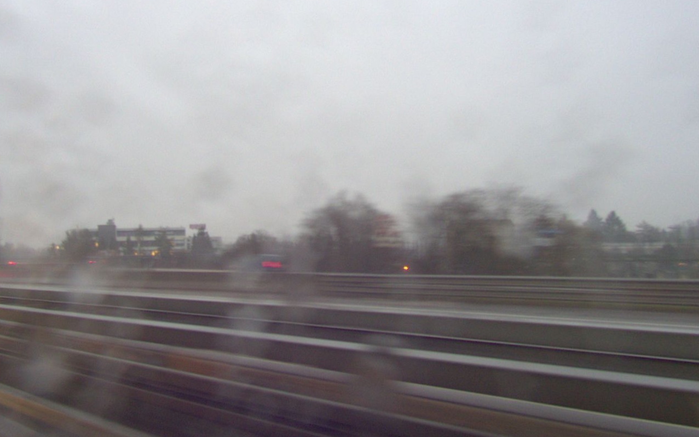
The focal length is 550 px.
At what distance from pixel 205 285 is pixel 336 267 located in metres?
20.2

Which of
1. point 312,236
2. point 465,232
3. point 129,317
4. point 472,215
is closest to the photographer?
point 129,317

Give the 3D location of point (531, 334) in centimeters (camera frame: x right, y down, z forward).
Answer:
(119, 75, 376)

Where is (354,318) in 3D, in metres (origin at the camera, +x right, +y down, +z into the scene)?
(0.04, 0.81, 4.53)

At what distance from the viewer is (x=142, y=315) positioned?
678 cm

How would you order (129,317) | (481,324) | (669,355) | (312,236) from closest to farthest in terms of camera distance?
(669,355)
(481,324)
(129,317)
(312,236)

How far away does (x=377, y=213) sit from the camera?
20.2 metres

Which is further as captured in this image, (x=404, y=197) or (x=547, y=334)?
(x=404, y=197)

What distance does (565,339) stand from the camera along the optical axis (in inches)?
146

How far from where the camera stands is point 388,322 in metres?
4.39

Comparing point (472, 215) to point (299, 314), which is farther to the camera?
point (472, 215)

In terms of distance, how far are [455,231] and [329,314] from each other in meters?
32.1

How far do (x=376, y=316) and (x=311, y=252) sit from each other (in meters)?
39.8

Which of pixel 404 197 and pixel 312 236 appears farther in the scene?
pixel 312 236

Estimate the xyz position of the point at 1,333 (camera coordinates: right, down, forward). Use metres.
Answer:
(-5.68, 1.82, 8.23)

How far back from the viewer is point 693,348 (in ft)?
10.9

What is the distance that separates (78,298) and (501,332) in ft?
18.6

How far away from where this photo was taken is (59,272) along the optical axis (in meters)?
8.56

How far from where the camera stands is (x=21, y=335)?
349 inches

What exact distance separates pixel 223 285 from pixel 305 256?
20.9 m

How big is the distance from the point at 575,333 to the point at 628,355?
0.33 meters

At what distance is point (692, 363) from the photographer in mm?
3586

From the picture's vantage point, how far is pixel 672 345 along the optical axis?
11.1 ft
